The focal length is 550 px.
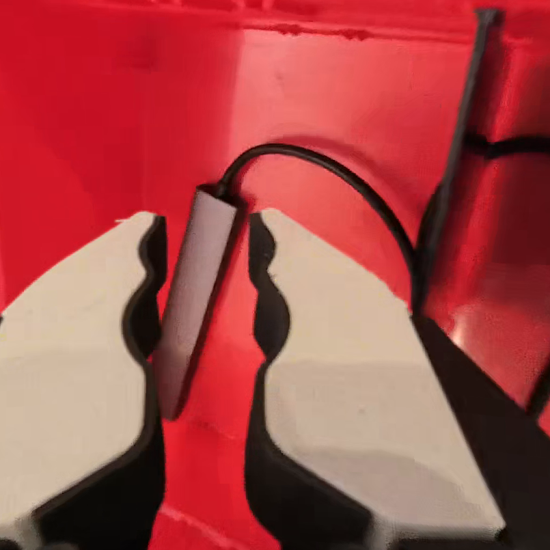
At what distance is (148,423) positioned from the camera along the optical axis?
0.07 meters

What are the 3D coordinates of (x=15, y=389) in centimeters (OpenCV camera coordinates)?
(-3.8, 1.6, 7.5)

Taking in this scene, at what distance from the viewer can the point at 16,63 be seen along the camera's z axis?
6.48 inches

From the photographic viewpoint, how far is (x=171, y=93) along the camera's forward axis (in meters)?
0.22

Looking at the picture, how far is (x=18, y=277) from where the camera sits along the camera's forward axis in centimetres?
19.4

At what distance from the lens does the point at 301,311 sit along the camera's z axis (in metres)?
0.10

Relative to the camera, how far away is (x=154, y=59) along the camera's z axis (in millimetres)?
214

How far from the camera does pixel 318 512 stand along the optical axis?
0.224 feet

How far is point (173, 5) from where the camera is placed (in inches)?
5.76

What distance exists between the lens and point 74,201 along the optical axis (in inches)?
8.11
